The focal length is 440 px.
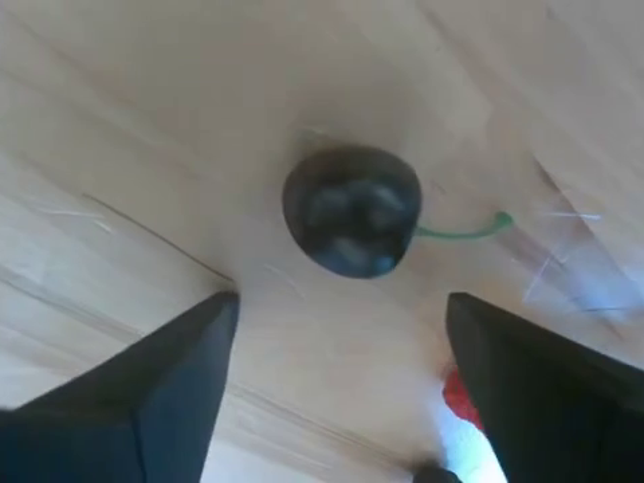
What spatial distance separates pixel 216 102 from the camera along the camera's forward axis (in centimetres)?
8.1

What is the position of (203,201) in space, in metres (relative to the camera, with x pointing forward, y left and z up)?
(0.091, 0.025, 0.008)

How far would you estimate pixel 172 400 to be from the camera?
2.73 inches

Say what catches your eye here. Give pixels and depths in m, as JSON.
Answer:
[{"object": "table", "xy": [38, 134], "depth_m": 0.079}, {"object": "dark berry", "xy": [350, 212], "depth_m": 0.085}]

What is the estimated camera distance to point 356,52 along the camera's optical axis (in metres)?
0.080

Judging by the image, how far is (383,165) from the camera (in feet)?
0.284

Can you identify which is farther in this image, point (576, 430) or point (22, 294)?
point (22, 294)

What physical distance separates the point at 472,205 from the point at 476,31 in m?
0.037

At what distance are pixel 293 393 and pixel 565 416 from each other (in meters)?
0.079

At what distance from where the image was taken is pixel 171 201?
90 mm

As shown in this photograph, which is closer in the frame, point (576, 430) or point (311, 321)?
point (576, 430)

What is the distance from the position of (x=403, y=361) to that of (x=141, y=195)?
8.4cm

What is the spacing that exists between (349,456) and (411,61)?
0.125m

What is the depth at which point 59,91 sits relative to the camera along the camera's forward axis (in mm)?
75

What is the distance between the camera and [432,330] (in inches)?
4.78

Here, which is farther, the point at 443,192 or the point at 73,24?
the point at 443,192

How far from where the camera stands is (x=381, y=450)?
14.8 centimetres

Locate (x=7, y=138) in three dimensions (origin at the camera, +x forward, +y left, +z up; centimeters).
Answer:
(7.8, 5.9, 1.9)
